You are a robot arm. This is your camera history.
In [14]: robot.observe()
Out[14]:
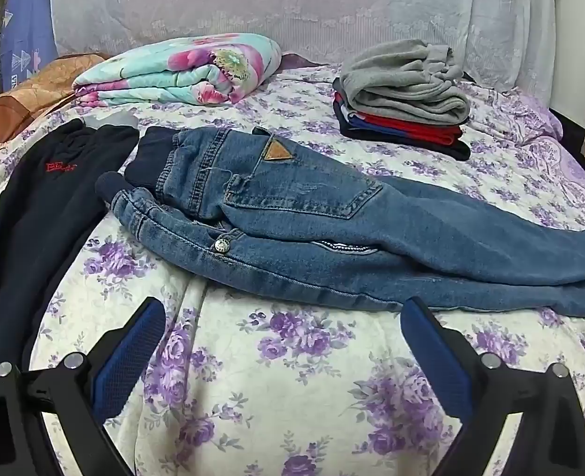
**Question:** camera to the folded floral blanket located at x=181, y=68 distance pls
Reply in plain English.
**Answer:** Close to 0.449 m.

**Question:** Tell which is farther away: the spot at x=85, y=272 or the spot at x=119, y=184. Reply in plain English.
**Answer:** The spot at x=119, y=184 is further.

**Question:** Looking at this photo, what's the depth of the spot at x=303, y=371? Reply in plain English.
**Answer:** Looks like 0.154 m.

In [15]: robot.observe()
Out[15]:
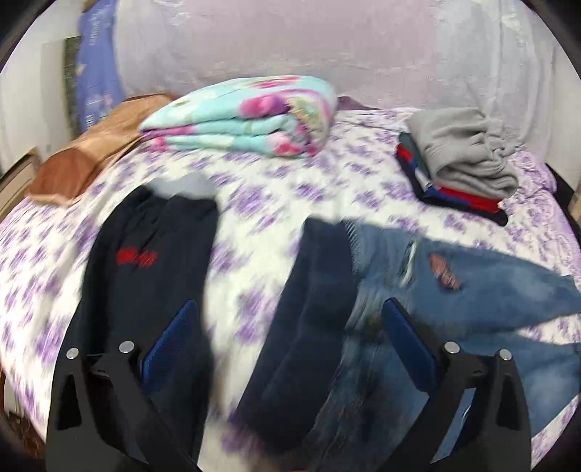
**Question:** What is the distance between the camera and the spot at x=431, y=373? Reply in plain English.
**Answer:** Looks like 0.055 m.

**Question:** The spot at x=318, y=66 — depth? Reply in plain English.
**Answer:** Estimated at 0.563 m.

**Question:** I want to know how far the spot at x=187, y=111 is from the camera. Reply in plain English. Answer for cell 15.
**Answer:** I'd estimate 0.386 m.

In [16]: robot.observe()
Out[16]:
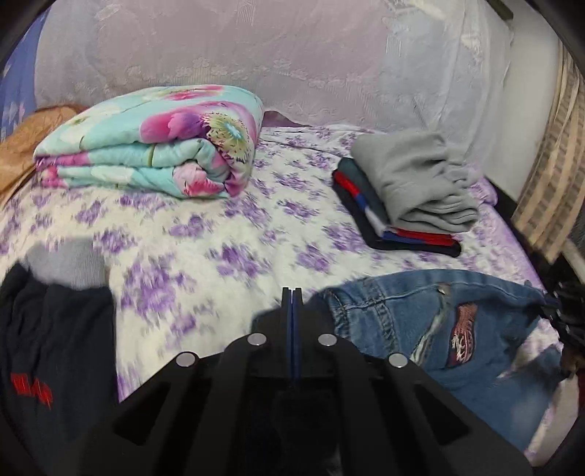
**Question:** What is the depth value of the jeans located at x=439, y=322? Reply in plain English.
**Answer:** Depth: 0.117 m.

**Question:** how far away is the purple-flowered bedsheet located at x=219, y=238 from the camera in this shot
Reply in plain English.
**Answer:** Around 0.226 m.

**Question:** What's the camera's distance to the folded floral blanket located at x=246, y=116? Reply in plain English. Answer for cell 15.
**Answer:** The depth is 0.366 m.

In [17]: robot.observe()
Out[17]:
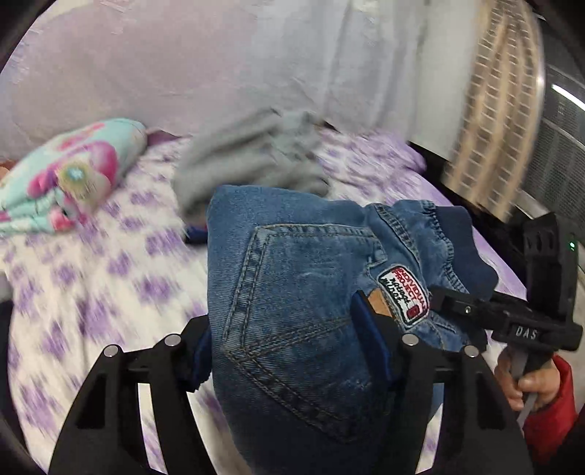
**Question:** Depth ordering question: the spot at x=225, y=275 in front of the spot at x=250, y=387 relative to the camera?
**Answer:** no

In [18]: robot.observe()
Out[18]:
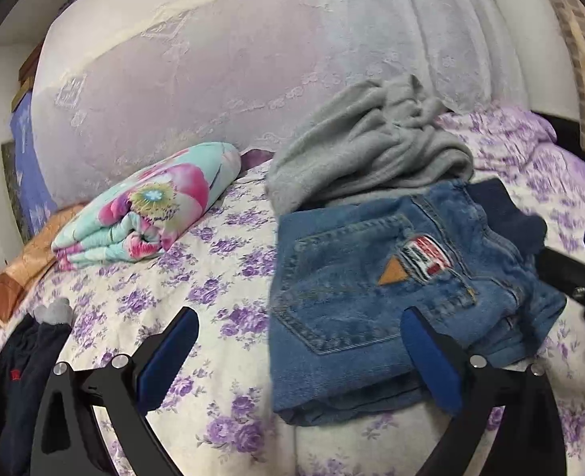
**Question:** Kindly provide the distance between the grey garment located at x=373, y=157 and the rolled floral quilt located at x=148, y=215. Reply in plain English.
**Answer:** Just about 0.318 m.

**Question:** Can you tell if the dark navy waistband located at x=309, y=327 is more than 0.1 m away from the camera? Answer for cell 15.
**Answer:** yes

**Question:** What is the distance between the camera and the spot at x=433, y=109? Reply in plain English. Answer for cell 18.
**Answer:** It's roughly 0.217 m from the lens.

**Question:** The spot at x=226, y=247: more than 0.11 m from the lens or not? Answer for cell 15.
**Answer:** yes

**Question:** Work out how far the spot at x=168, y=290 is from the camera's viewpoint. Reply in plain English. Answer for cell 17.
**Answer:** Depth: 0.250 m.

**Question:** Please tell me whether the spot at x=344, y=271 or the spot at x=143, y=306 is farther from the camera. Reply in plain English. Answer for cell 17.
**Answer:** The spot at x=143, y=306 is more distant.

